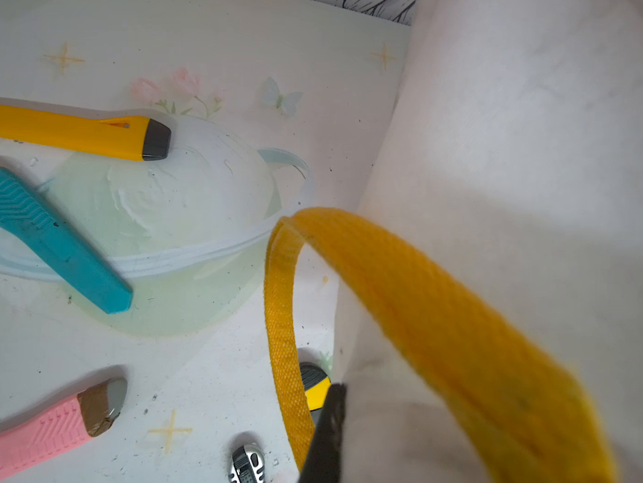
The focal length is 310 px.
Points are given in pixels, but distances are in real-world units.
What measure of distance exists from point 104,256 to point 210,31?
0.231m

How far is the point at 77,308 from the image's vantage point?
0.907 ft

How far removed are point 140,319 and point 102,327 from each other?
0.028 metres

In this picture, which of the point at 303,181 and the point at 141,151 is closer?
the point at 141,151

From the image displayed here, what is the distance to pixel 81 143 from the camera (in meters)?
0.279

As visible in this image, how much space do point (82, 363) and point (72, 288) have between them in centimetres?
5.7

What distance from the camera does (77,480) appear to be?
0.869 ft

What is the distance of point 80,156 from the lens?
0.950ft

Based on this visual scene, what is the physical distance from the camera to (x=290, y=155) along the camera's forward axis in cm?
32.7

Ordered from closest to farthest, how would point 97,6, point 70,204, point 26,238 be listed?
point 26,238 → point 70,204 → point 97,6

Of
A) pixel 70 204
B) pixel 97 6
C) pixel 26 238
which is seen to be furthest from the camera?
pixel 97 6

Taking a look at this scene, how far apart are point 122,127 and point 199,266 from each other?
130 millimetres

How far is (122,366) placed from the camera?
10.92 inches

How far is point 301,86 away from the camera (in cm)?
34.1

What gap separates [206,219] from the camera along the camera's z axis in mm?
303

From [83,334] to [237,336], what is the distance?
0.390ft

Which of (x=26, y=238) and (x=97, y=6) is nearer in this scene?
(x=26, y=238)

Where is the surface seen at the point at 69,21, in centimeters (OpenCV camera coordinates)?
(-22.9, -19.0, 30.0)

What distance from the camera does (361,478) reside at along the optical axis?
0.062 metres

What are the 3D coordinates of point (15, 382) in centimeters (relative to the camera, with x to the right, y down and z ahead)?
(-23.1, 9.9, 26.4)

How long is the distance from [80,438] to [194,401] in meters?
0.076

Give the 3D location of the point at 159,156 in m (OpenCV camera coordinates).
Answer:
(-0.143, -0.072, 0.291)
